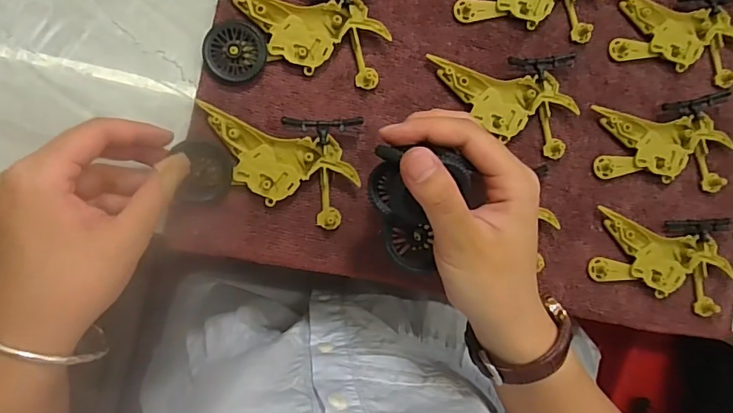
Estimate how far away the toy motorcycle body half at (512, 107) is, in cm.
33.5
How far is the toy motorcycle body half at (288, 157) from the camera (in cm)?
31.0
